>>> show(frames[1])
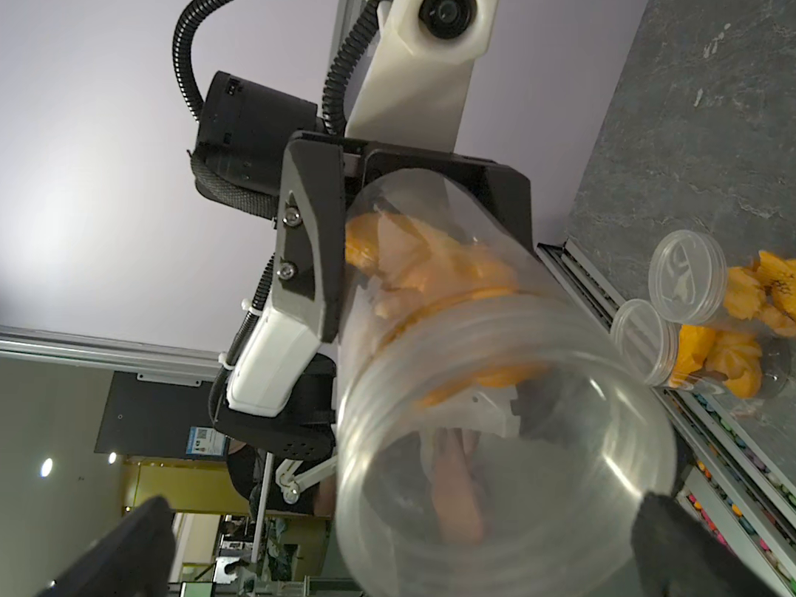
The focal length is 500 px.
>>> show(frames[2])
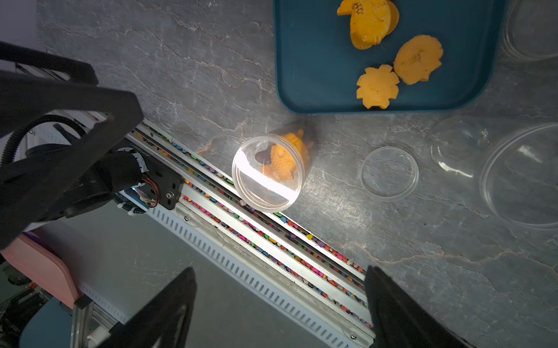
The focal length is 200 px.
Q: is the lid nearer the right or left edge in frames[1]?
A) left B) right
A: B
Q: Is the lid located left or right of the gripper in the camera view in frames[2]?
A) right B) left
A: A
